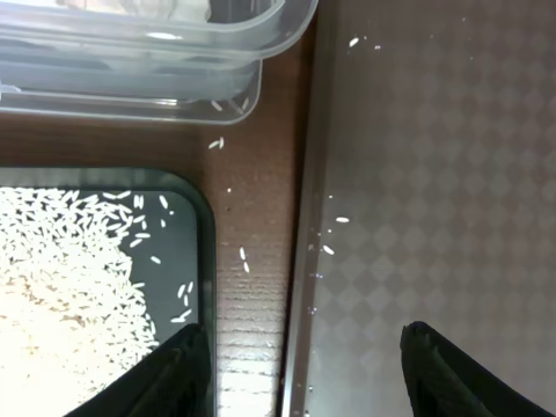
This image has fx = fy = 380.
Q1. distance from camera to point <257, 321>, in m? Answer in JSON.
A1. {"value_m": 0.203}

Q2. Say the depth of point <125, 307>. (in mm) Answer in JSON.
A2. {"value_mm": 191}

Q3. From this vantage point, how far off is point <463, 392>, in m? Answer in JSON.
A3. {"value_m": 0.059}

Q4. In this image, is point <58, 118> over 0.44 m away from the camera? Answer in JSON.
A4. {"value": false}

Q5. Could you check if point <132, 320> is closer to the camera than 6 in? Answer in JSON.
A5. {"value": false}

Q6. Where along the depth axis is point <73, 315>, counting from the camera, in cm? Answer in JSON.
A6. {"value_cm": 18.8}

